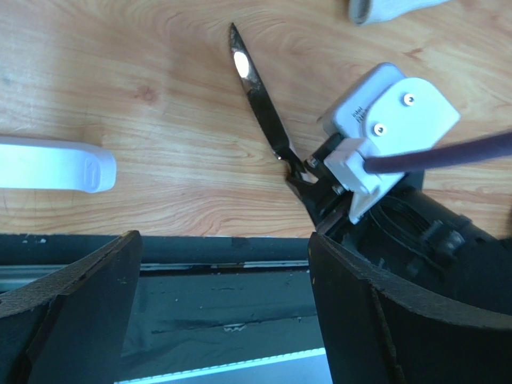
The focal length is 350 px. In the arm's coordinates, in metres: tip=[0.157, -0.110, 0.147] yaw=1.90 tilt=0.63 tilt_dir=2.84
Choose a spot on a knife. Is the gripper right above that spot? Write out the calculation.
Knife: pixel (257, 92)
Going straight down, the gripper lands at: (155, 155)
Error right in the image ≈ 0.086 m
Error up in the image ≈ 0.047 m
Image right, in the arm's axes = (cos(yaw), sin(yaw)) = (cos(1.90), sin(1.90)) = (-0.323, 0.946)
Image up, in the arm's axes = (-sin(yaw), cos(yaw)) = (-0.946, -0.323)
Move = error right · image right + error up · image up = 0.086 · (-0.323, 0.946) + 0.047 · (-0.946, -0.323) = (-0.072, 0.066) m
New position = tip + move = (0.157, -0.110) + (-0.072, 0.066) = (0.085, -0.044) m
Distance to move = √((-0.072)² + 0.066²) = 0.098 m
Lined up (within 0.02 m)? 0.098 ≥ 0.02, so no
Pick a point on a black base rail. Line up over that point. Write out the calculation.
Black base rail: pixel (217, 256)
Going straight down, the gripper lands at: (155, 155)
Error right in the image ≈ 0.058 m
Error up in the image ≈ -0.113 m
Image right, in the arm's axes = (cos(yaw), sin(yaw)) = (cos(1.90), sin(1.90)) = (-0.323, 0.946)
Image up, in the arm's axes = (-sin(yaw), cos(yaw)) = (-0.946, -0.323)
Move = error right · image right + error up · image up = 0.058 · (-0.323, 0.946) + (-0.113) · (-0.946, -0.323) = (0.088, 0.091) m
New position = tip + move = (0.157, -0.110) + (0.088, 0.091) = (0.245, -0.019) m
Distance to move = √(0.088² + 0.091²) = 0.127 m
Lined up before moving (within 0.02 m)? 0.127 ≥ 0.02, so no
